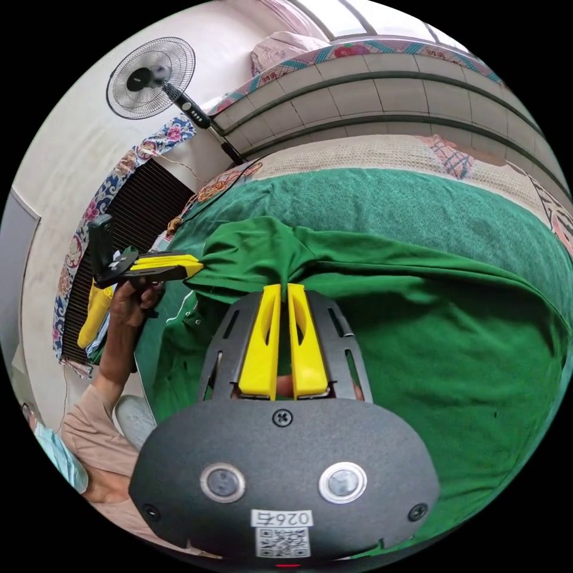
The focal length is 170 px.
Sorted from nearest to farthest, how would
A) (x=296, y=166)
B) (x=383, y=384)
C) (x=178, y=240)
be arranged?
(x=383, y=384)
(x=296, y=166)
(x=178, y=240)

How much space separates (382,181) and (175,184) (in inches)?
57.32

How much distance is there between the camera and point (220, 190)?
2.474ft

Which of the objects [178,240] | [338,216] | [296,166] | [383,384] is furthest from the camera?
[178,240]

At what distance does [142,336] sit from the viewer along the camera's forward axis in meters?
0.670

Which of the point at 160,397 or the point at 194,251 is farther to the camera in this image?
the point at 194,251

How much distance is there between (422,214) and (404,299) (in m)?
0.174

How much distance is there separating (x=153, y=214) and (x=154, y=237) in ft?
0.590

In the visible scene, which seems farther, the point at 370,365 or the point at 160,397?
the point at 160,397

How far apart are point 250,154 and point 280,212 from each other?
1.470m

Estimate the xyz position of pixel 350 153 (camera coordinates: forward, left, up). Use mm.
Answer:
(418, -200, 446)

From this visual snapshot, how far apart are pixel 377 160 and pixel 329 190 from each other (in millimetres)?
206

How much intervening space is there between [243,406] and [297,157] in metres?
0.756

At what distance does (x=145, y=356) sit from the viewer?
57.8 cm

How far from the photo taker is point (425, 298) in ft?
0.614

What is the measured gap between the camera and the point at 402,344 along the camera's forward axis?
0.629 ft

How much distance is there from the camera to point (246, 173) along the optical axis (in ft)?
2.327

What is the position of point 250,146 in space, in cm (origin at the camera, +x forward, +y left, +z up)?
(123.5, 36.4, 136.9)

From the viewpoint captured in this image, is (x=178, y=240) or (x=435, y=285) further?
(x=178, y=240)

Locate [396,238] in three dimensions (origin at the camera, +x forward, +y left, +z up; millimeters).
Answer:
(247, -184, 89)

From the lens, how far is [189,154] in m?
1.036

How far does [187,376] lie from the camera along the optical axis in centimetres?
36.3

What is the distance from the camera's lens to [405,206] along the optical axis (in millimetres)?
249
